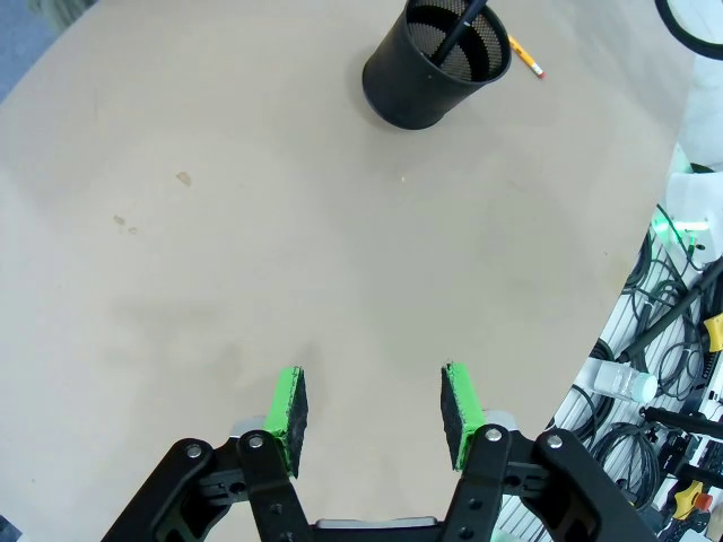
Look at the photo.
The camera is 0.304 m above the tabletop.
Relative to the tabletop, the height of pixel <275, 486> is 0.214 m.
